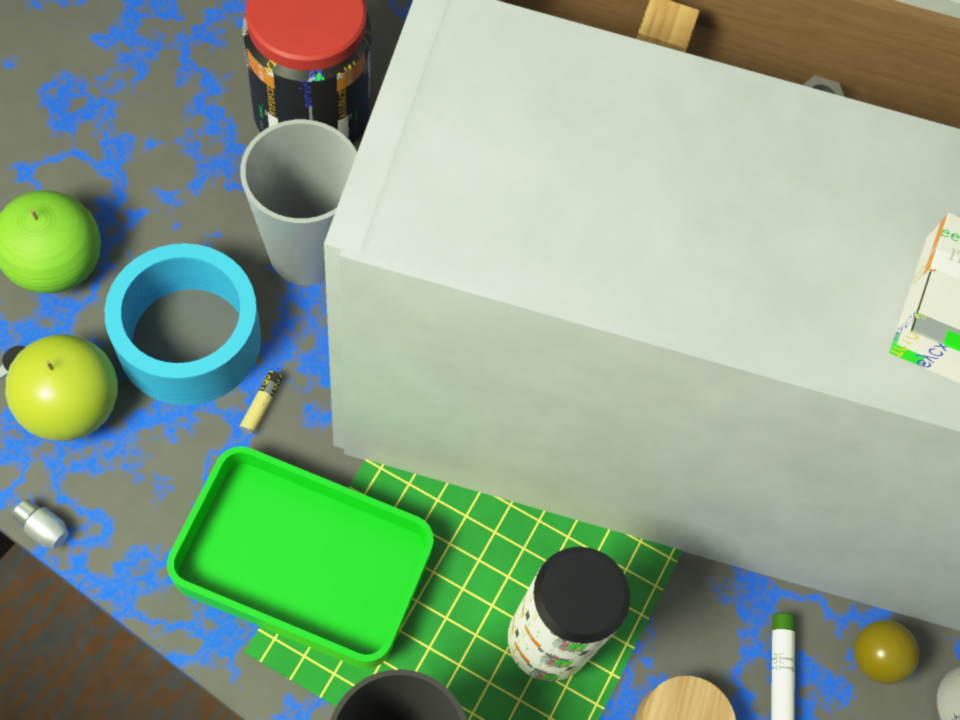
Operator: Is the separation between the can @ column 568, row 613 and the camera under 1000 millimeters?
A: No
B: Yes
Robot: B
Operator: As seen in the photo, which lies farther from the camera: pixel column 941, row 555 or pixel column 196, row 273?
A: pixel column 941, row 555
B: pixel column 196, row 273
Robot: B
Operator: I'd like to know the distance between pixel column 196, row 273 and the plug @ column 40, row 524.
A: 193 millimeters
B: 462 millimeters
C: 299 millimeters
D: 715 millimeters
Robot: A
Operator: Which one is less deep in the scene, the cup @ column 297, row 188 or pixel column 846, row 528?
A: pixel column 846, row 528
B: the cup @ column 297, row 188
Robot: A
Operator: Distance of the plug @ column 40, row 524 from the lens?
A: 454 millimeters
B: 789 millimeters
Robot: B
